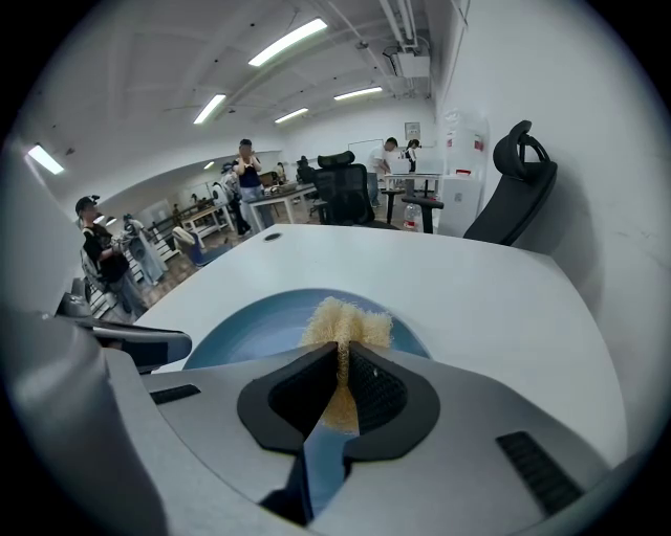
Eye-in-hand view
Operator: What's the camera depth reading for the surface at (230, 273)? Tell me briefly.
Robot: Maybe 32.7 cm.
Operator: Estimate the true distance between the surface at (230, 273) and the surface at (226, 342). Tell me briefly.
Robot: roughly 22.1 cm
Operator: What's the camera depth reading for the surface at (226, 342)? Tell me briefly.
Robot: Its depth is about 16.0 cm.
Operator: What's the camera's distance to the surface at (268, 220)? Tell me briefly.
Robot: That's 234.6 cm.
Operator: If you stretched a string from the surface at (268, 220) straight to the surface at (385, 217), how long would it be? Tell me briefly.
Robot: Estimated: 204.2 cm.
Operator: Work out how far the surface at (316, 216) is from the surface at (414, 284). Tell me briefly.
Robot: The distance is about 356.8 cm.
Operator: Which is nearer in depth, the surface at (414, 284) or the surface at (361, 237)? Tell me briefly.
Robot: Going with the surface at (414, 284).
